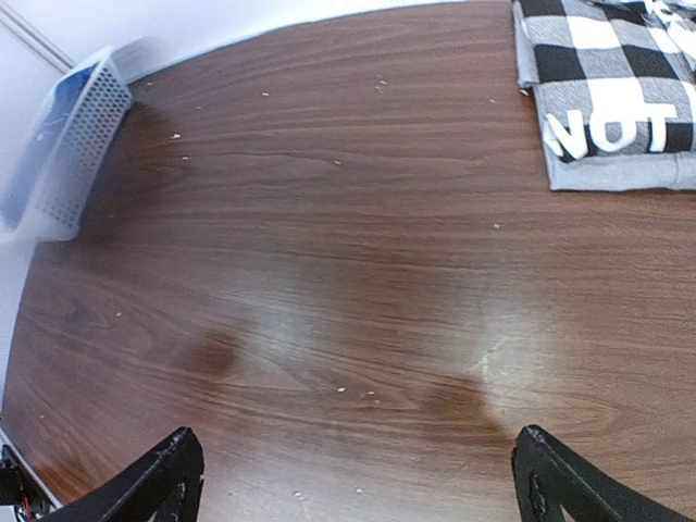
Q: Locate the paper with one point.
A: Not in frame.
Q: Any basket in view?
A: Yep.
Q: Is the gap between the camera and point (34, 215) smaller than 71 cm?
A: Yep.
